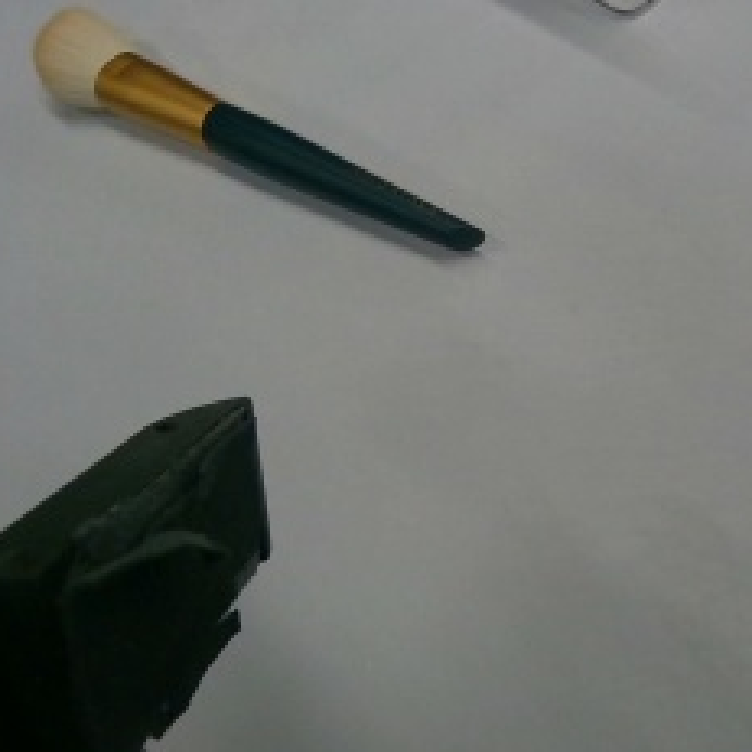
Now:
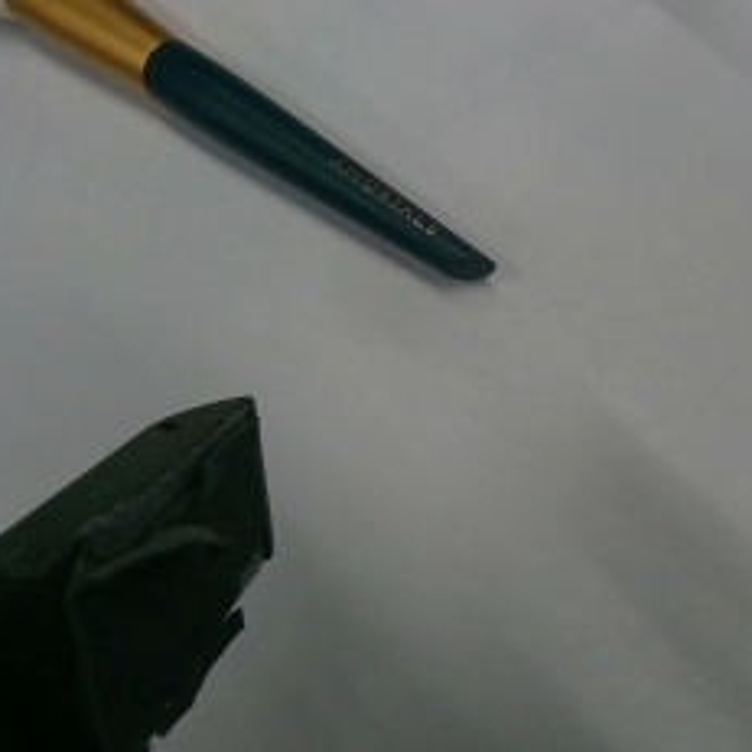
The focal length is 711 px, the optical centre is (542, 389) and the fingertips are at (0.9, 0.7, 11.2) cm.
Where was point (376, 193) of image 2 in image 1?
[386, 190]
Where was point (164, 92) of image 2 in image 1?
[217, 139]
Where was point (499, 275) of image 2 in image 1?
[489, 246]
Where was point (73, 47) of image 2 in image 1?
[145, 117]
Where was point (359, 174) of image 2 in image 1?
[372, 179]
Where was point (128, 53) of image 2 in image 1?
[188, 115]
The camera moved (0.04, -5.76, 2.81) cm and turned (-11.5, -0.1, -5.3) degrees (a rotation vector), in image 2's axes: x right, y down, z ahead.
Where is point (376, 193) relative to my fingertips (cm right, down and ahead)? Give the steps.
In image 1: (386, 190)
Lens distortion: small
Without the rotation = (386, 190) rotated by (11.5, 0.1, 5.3) degrees = (402, 10)
Shift in y = 10 - 193 = -183 px
Pixels from centre = 10 - 389 = -379 px
Depth = (focal length × move down - pixels from centre × move ahead) / shift = (711 × (-5.76) - (-379) × 2.81) / (-183) = (-4095.36 - (-1064.99)) / (-183) = -3030.37 / (-183) = 16.6 cm
Right of the camera = (x - centre x) × depth / focal length = (376 - 542) × 16.6 / 711 = -3.9 cm
Down from the camera = (y - centre y) × depth / focal length = (193 - 389) × 16.6 / 711 = -4.6 cm
From the fingertips = (right, down, depth) - fingertips = (-3.9, -4.6, 16.6) - (0.9, 0.7, 11.2) = (-4.8, -5.3, 5.4) cm
Would closing now pinch that exact spot? no
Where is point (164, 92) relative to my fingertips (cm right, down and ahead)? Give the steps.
In image 1: (217, 139)
Lens distortion: small
Without the rotation = (217, 139) rotated by (11.5, 0.1, 5.3) degrees = (219, -69)
Shift in y = -69 - 92 = -161 px
Pixels from centre = -69 - 389 = -458 px
Depth = (focal length × move down - pixels from centre × move ahead) / shift = (711 × (-5.76) - (-458) × 2.81) / (-161) = (-4095.36 - (-1286.98)) / (-161) = -2808.38 / (-161) = 17.4 cm
Right of the camera = (x - centre x) × depth / focal length = (164 - 542) × 17.4 / 711 = -9.3 cm
Down from the camera = (y - centre y) × depth / focal length = (92 - 389) × 17.4 / 711 = -7.3 cm
From the fingertips = (right, down, depth) - fingertips = (-9.3, -7.3, 17.4) - (0.9, 0.7, 11.2) = (-10.2, -8.0, 6.2) cm
Would closing now pinch that exact spot? no
